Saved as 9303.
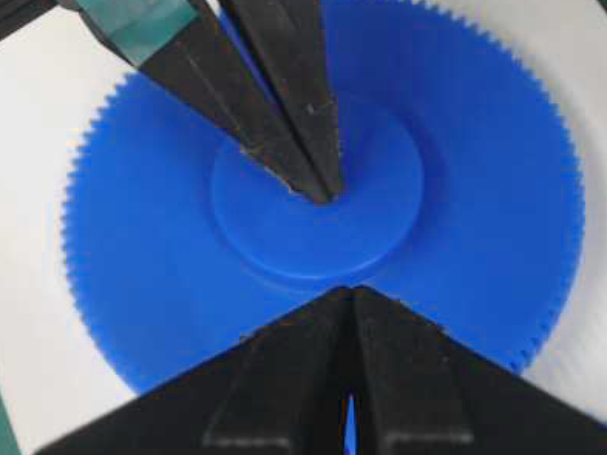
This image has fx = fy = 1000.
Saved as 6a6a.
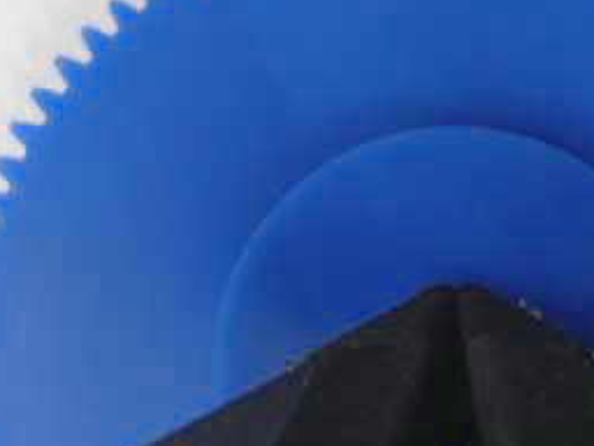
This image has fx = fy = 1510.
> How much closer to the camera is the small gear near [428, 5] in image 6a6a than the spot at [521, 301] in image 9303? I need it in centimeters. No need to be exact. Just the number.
10
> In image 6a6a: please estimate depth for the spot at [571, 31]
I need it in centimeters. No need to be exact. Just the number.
17
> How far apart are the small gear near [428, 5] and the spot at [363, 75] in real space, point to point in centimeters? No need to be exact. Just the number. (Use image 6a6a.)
1
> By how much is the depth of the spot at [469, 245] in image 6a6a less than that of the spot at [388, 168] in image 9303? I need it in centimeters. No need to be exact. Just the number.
14
